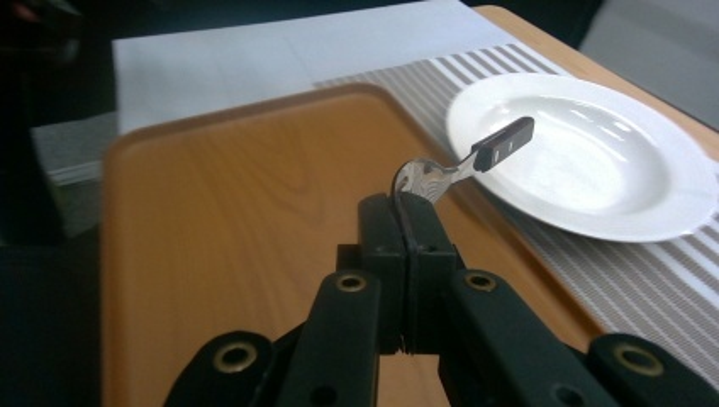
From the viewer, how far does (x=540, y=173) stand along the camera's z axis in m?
0.310

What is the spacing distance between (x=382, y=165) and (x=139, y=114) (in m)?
0.243

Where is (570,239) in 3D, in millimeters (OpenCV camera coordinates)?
(159, 28, 276)

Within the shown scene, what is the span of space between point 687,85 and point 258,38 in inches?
54.21

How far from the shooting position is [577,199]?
0.964ft

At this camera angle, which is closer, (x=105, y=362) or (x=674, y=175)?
(x=105, y=362)

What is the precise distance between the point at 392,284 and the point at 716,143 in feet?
1.535

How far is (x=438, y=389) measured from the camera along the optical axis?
19.9 centimetres

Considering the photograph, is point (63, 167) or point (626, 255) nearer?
point (626, 255)

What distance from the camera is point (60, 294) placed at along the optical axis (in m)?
0.242

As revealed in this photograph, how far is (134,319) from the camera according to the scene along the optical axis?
0.220 meters

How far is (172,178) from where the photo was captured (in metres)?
0.298

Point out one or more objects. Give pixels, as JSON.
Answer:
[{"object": "spoon", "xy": [501, 146]}]

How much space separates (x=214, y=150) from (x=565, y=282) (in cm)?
29.5

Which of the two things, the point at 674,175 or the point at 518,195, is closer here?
the point at 518,195

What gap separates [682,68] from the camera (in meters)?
1.166

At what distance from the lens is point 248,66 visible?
42.2 centimetres

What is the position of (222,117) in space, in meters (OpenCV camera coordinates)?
(-0.128, -0.080, 0.346)
